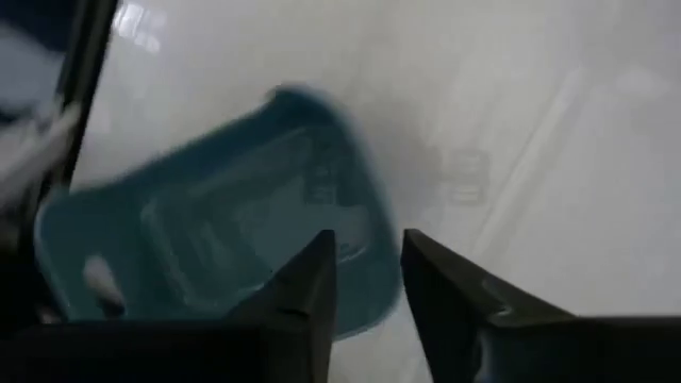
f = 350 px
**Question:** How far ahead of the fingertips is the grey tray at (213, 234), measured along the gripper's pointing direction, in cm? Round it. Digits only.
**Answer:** 9

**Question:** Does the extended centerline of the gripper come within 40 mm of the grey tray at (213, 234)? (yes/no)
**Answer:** No

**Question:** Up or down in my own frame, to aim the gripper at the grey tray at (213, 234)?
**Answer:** down

